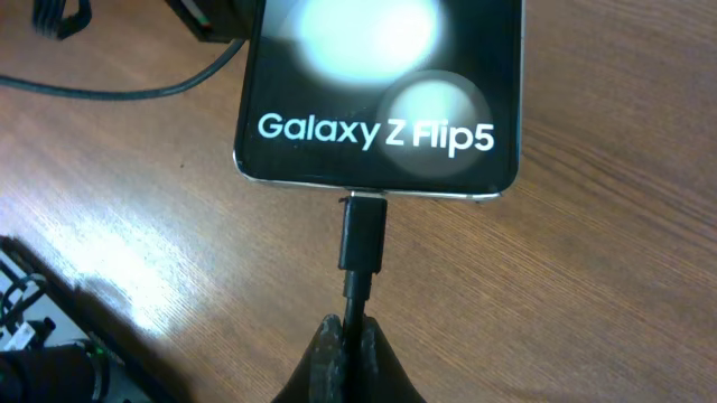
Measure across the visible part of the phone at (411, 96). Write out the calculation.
Real span: about 6.6 cm
Opposite edges: (243, 91), (519, 100)
Span in pixels = sqrt((519 - 243)^2 + (100 - 91)^2) = 276 px
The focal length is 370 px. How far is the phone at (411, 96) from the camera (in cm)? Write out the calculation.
Distance = focal length * real span / span in pixels = 370 * 6.6 / 276 = 8.8 cm
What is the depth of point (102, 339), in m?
0.310
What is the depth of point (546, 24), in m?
0.346
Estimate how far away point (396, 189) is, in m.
0.084
